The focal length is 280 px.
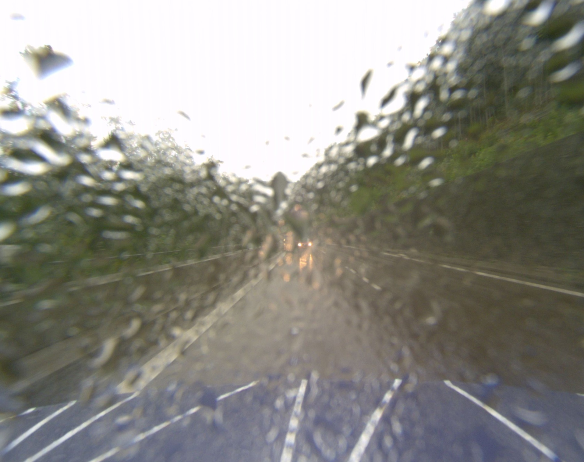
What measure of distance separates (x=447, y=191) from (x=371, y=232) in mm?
15854

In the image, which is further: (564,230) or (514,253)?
(514,253)

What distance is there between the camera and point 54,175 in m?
22.7

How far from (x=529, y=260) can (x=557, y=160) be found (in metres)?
3.68

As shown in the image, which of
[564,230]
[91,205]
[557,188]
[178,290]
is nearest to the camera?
[178,290]

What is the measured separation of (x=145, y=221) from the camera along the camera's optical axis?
73.0 feet

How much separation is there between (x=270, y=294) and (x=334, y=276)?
12.4ft

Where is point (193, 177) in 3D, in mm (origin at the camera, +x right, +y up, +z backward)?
(-16244, 8804, -47290)

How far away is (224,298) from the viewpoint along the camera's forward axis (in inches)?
310

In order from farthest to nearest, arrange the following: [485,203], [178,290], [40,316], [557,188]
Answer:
[485,203]
[557,188]
[178,290]
[40,316]

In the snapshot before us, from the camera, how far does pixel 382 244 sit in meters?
26.7

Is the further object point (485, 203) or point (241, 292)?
point (485, 203)

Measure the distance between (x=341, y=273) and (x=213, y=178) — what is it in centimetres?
4484

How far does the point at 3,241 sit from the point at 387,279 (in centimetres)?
1234

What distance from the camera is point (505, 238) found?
10565 millimetres

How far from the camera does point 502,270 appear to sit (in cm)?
1017

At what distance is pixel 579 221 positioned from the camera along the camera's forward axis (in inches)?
307

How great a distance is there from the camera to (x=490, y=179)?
1298cm

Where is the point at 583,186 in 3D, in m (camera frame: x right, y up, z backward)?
(8.87, 1.36, -8.05)

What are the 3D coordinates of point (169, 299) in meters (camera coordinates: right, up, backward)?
(-3.09, -1.75, -7.16)

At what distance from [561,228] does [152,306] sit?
39.2 ft

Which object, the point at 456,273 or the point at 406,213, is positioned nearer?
the point at 456,273

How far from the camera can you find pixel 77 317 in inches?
172
